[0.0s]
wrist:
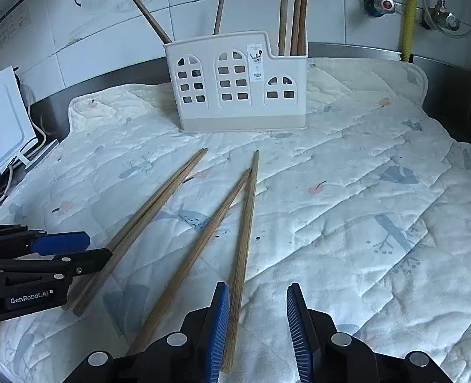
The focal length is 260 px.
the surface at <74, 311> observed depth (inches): 6.3
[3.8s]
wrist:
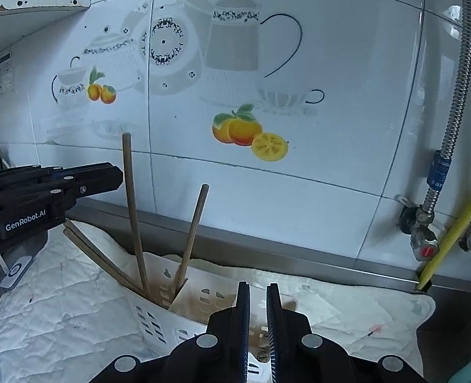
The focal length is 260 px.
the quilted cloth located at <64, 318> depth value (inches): 13.3
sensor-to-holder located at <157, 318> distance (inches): 10.1
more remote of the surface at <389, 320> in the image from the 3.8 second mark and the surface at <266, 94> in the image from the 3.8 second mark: surface at <389, 320> in the image from the 3.8 second mark
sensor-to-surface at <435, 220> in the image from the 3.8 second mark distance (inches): 11.4
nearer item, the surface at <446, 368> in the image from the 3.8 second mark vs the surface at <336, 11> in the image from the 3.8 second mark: surface at <336, 11> in the image from the 3.8 second mark
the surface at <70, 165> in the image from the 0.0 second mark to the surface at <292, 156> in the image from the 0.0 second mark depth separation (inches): 3.6
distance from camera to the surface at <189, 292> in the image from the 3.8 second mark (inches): 11.3
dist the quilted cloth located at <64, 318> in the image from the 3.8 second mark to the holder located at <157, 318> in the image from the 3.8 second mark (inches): 9.1
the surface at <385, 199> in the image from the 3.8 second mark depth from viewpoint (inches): 12.0
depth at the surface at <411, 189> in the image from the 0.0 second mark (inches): 8.6
